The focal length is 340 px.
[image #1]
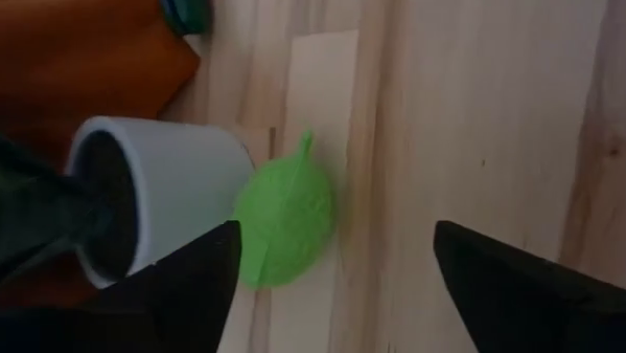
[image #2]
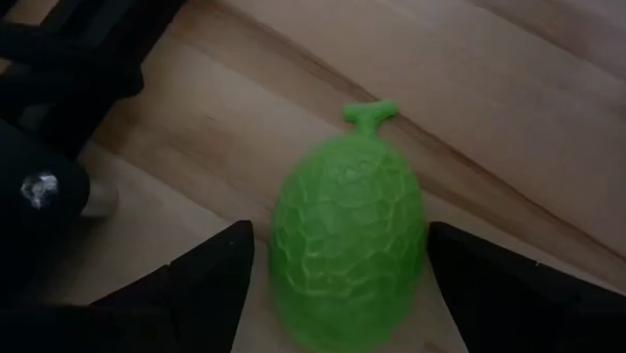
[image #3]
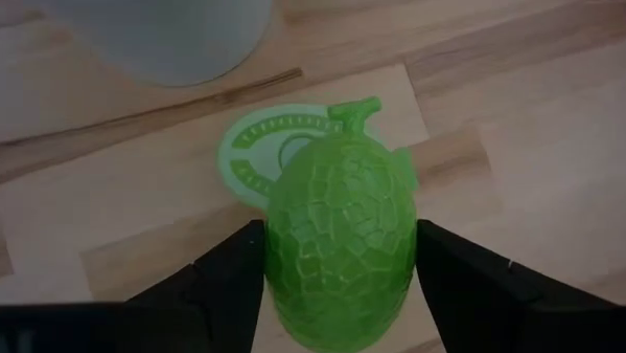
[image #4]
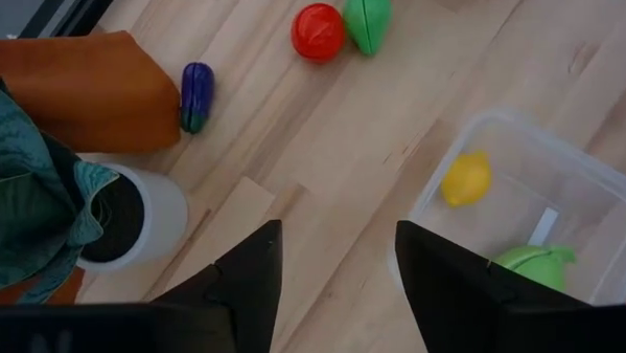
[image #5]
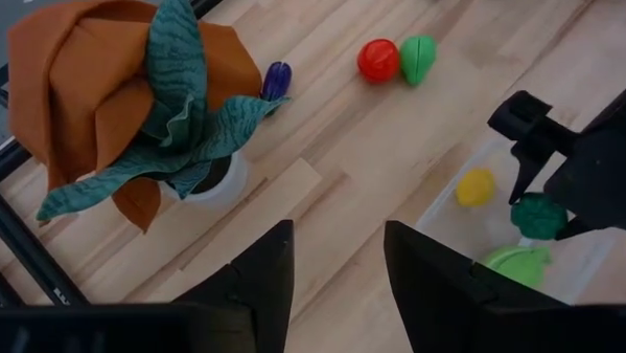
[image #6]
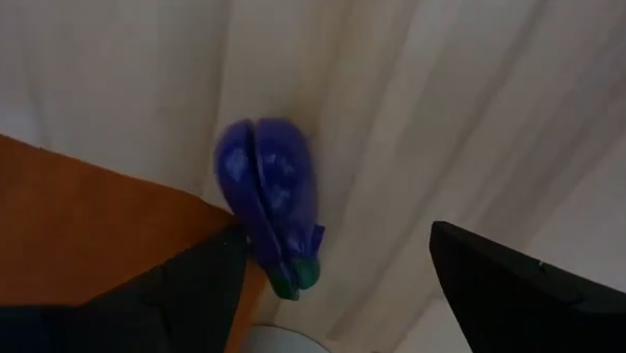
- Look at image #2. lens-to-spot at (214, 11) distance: 0.118 m
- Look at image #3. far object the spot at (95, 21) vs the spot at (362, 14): the spot at (362, 14)
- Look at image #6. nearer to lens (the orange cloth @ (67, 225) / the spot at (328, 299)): the orange cloth @ (67, 225)
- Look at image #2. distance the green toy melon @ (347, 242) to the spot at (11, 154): 0.092 m
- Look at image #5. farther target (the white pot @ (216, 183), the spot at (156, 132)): the white pot @ (216, 183)
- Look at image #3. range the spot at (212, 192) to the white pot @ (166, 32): 0.073 m
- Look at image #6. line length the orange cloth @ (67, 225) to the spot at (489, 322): 0.113 m
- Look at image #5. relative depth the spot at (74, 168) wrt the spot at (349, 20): -0.215 m
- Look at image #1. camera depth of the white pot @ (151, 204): 0.156 m
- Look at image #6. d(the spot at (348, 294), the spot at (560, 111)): 0.117 m
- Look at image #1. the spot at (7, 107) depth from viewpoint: 0.166 m
